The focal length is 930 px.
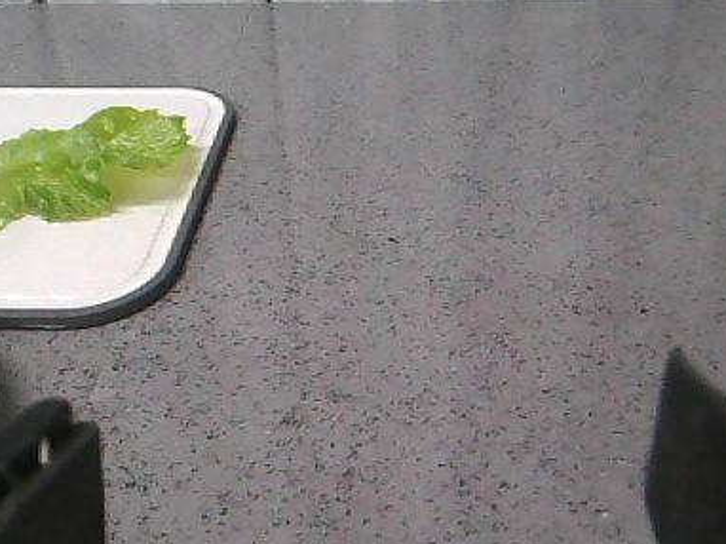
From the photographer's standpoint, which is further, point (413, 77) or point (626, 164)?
point (413, 77)

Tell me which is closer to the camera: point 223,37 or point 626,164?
point 626,164

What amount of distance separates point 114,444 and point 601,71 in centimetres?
43.2

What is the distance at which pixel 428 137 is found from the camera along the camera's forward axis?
56.9 centimetres

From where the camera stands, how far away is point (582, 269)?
0.455 m

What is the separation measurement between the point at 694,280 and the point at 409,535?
201 mm

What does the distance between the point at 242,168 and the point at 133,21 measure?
0.266 meters

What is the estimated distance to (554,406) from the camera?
380 millimetres

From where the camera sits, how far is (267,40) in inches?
27.70

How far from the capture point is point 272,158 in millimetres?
554

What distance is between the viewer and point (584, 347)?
0.409 meters

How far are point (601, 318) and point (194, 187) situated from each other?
9.06 inches

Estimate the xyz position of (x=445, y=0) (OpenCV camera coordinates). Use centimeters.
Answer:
(6.9, -22.5, 76.4)

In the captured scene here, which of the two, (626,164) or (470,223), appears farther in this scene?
(626,164)

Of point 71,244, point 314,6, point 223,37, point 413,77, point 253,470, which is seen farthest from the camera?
point 314,6

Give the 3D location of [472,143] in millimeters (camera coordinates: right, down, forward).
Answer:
(66, -78, 563)

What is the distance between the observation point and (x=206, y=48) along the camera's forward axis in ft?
2.270

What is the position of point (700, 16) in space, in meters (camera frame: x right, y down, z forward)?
(0.263, -0.199, 0.724)

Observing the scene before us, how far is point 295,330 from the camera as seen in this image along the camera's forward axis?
423 mm

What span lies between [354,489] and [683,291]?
0.190m

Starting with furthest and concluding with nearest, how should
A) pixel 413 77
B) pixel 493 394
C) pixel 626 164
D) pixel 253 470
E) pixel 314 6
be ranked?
pixel 314 6 > pixel 413 77 > pixel 626 164 > pixel 493 394 > pixel 253 470

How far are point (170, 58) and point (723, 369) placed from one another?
1.485 ft

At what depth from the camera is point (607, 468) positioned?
354 millimetres
